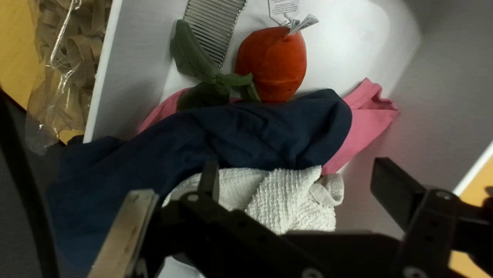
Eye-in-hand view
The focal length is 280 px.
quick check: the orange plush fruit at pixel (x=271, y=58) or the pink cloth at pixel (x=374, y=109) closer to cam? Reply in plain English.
Comparing the orange plush fruit at pixel (x=271, y=58) and the pink cloth at pixel (x=374, y=109), the smaller distance from the camera belongs to the orange plush fruit.
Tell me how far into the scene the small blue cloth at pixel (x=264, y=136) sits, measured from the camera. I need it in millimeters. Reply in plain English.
Measured from the camera, the small blue cloth at pixel (x=264, y=136) is 288 millimeters away.
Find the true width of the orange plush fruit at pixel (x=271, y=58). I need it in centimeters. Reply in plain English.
Edge to edge, the orange plush fruit at pixel (x=271, y=58) spans 7.5 centimeters.
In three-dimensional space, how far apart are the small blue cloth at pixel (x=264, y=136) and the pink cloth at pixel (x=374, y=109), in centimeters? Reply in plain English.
As the crow flies, the small blue cloth at pixel (x=264, y=136) to the pink cloth at pixel (x=374, y=109) is 14.5 centimeters.
